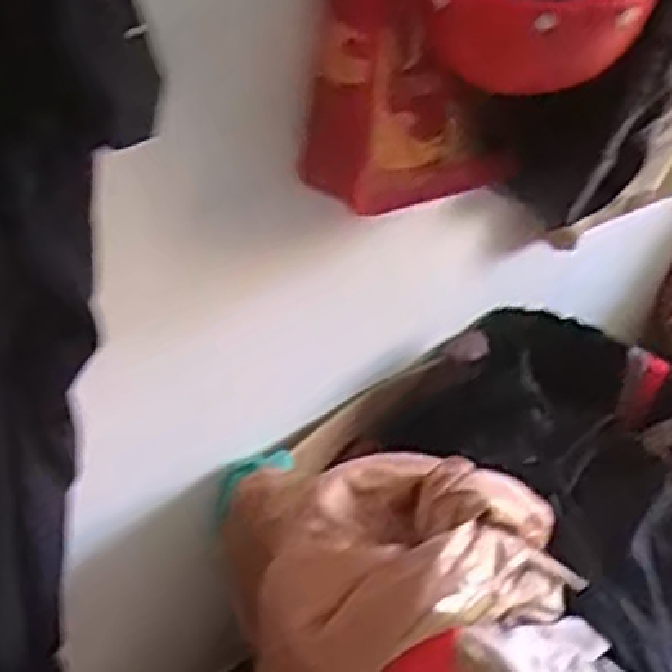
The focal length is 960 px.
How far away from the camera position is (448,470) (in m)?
1.249

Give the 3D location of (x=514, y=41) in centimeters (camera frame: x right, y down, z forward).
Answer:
(15.7, -25.9, 83.2)

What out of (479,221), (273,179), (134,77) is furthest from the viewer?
(479,221)

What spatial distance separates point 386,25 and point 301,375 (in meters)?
0.541

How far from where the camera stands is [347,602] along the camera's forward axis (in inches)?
42.98

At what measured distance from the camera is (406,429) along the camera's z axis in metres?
1.407

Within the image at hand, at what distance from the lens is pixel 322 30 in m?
0.896

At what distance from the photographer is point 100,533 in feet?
4.047

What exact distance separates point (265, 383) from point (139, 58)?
66.1cm

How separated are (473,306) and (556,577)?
0.414 metres

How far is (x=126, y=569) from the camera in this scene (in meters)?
1.270

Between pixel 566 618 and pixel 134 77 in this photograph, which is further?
pixel 566 618

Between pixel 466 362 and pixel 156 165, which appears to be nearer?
pixel 156 165

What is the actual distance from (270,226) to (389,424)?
421 millimetres

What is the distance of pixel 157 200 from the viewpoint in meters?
0.961

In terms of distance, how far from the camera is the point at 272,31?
0.901 m

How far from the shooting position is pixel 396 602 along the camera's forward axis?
109.0 cm

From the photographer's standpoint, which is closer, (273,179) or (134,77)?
(134,77)

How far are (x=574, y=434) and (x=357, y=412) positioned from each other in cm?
32.1

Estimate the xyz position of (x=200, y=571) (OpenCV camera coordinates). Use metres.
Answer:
(-0.190, 0.327, 1.357)

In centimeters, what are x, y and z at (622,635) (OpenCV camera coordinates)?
(37.5, 39.2, 131.0)

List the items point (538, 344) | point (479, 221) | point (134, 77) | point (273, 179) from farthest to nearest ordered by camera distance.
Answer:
1. point (538, 344)
2. point (479, 221)
3. point (273, 179)
4. point (134, 77)

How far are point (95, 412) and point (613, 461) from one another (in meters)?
0.745
